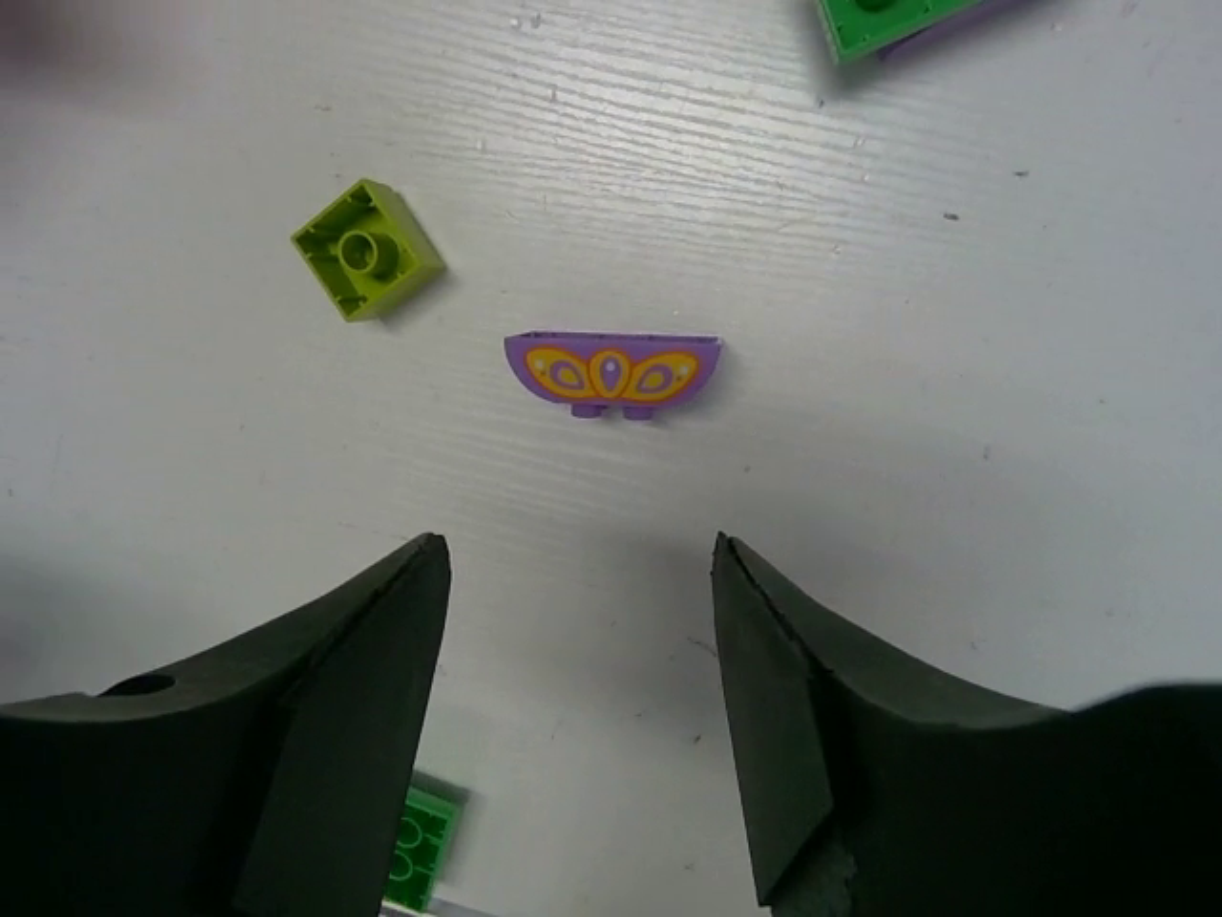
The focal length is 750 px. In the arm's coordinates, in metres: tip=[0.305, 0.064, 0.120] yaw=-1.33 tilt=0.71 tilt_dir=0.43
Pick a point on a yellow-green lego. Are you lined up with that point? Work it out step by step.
Yellow-green lego: at (365, 249)
Spot straight below the gripper: (645, 459)
Gap right in the picture ≈ -0.090 m
Gap up in the picture ≈ 0.069 m
Picture right, in the arm's axes = (cos(yaw), sin(yaw)) = (cos(-1.33), sin(-1.33)) = (0.238, -0.971)
Picture up, in the arm's axes = (-sin(yaw), cos(yaw)) = (0.971, 0.238)
Move = gap right × picture right + gap up × picture up = -0.090 × (0.238, -0.971) + 0.069 × (0.971, 0.238) = (0.046, 0.104) m
Target = tip + move = (0.305, 0.064) + (0.046, 0.104) = (0.351, 0.168) m
Length of the move = √(0.046² + 0.104²) = 0.114 m
Lined up (within 0.02 m)? 0.114 ≥ 0.02, so no
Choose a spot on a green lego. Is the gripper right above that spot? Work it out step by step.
Green lego: at (415, 845)
Spot straight below the gripper: (645, 459)
Gap right in the picture ≈ -0.084 m
Gap up in the picture ≈ -0.148 m
Picture right, in the arm's axes = (cos(yaw), sin(yaw)) = (cos(-1.33), sin(-1.33)) = (0.238, -0.971)
Picture up, in the arm's axes = (-sin(yaw), cos(yaw)) = (0.971, 0.238)
Move = gap right × picture right + gap up × picture up = -0.084 × (0.238, -0.971) + (-0.148) × (0.971, 0.238) = (-0.164, 0.046) m
Target = tip + move = (0.305, 0.064) + (-0.164, 0.046) = (0.141, 0.110) m
Length of the move = √((-0.164)² + 0.046²) = 0.170 m
Lined up (within 0.02 m)? 0.170 ≥ 0.02, so no
